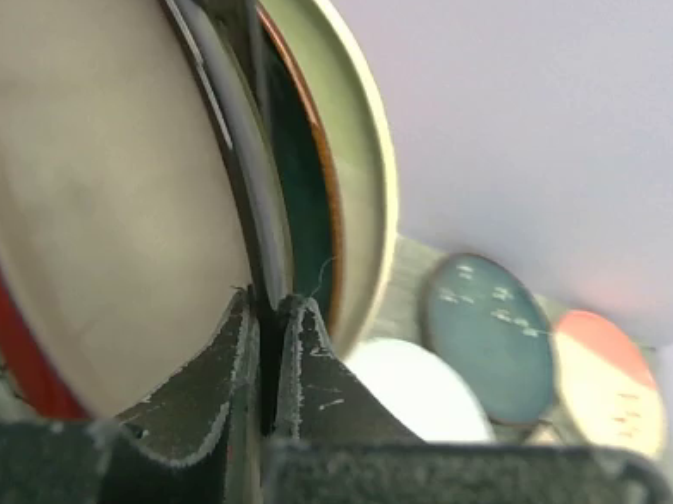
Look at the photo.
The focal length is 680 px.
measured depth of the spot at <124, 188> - 19.8 centimetres
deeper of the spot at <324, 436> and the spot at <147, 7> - the spot at <147, 7>
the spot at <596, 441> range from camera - 85.0 centimetres
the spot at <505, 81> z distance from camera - 62.6 centimetres
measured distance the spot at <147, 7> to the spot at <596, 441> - 83.0 centimetres
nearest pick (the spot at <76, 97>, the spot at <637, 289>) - the spot at <76, 97>
